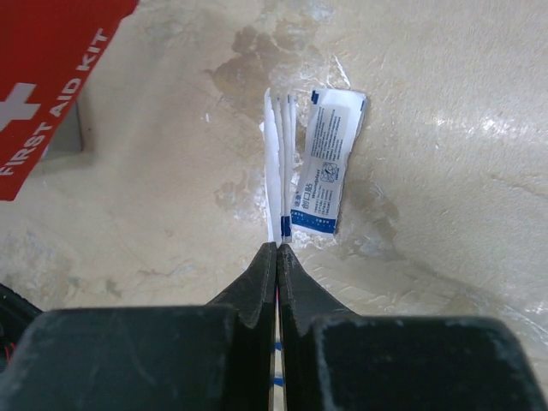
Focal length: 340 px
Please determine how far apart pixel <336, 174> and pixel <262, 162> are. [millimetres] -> 54
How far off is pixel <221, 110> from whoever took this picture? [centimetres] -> 23.4
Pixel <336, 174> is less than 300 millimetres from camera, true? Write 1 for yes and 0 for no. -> 1
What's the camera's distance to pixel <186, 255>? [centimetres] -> 26.4
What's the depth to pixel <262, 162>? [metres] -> 0.225
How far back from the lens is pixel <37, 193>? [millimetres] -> 349
